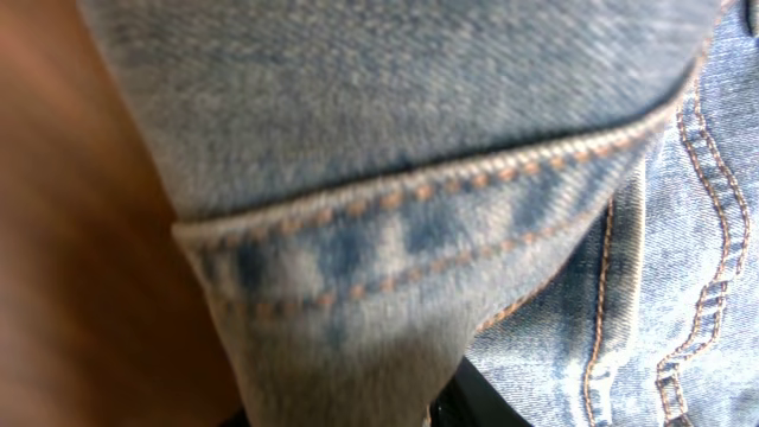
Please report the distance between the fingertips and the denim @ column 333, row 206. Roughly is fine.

2 in

